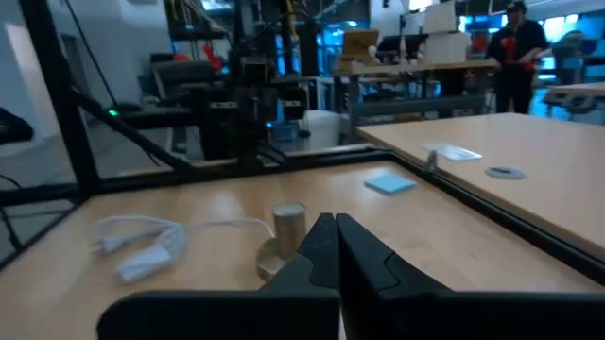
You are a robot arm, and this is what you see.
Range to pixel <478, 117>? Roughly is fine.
Approx. 123 centimetres
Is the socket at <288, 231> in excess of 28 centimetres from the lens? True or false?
True
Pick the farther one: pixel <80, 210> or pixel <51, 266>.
Pixel <80, 210>
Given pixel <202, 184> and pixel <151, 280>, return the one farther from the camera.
Pixel <202, 184>
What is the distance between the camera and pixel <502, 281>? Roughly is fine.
Approx. 34 centimetres
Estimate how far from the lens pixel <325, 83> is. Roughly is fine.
Approx. 347 centimetres
